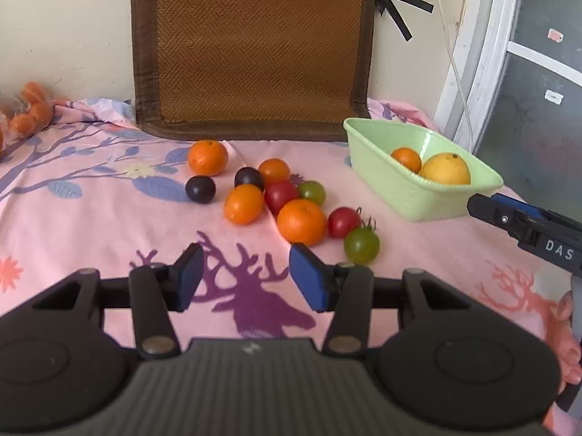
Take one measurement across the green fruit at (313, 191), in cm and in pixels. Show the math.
True span ~ 2.7 cm
Opposite edges: (298, 185), (326, 196)
Span in the image = sqrt((326 - 298)**2 + (196 - 185)**2) = 30 px
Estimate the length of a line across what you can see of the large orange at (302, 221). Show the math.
True span ~ 3.7 cm
Opposite edges: (277, 217), (326, 226)
Span in the image = sqrt((326 - 277)**2 + (226 - 217)**2) = 50 px
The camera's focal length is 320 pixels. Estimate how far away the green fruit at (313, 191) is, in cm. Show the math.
Distance from the camera = focal length * true span / span in the image = 320 * 2.7 / 30 = 28.8 cm
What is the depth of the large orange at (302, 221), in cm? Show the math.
Distance from the camera = focal length * true span / span in the image = 320 * 3.7 / 50 = 23.7 cm
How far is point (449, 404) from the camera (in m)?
0.037
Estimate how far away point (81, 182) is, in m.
0.267
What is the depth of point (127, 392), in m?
0.043
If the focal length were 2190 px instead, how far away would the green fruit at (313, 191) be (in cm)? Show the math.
Distance from the camera = focal length * true span / span in the image = 2190 * 2.7 / 30 = 197.1 cm
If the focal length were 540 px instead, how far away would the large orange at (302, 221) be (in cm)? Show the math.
Distance from the camera = focal length * true span / span in the image = 540 * 3.7 / 50 = 40.0 cm
